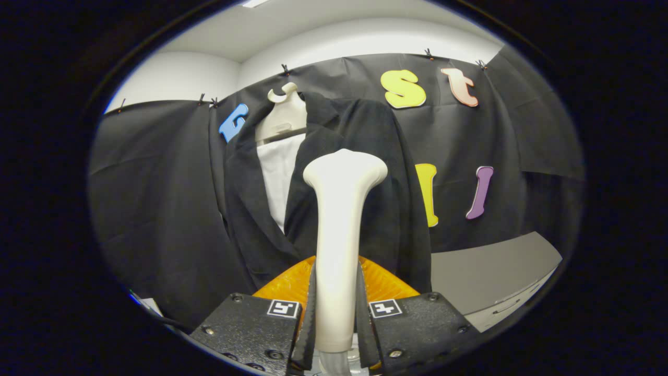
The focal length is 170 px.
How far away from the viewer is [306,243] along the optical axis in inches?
10.70

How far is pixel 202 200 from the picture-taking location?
28.97 inches

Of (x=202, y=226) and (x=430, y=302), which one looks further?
(x=202, y=226)

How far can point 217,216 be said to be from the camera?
824mm

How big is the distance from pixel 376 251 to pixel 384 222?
57 mm

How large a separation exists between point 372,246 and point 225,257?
1.012 metres

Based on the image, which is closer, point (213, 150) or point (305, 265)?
point (305, 265)

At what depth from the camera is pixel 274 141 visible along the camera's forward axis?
0.303 metres

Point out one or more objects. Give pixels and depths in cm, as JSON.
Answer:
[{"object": "white dress form", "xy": [284, 112], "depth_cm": 30.0}, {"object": "white steamer", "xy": [342, 230], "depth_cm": 12.4}, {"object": "white shirt panel", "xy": [276, 172], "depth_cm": 29.0}, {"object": "black jacket", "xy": [381, 139], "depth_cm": 25.5}]

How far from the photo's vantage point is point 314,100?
27.6cm

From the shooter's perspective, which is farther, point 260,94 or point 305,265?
point 260,94

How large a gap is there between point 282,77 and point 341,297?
1.102 meters

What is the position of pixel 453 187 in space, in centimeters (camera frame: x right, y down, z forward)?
(49.8, -1.6, 60.8)

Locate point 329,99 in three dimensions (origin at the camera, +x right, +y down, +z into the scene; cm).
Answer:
(-1.9, -20.7, 28.7)

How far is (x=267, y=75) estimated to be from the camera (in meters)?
0.745

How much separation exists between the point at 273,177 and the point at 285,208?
77mm

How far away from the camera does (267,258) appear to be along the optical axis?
0.308 m

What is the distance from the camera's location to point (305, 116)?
28.9 centimetres
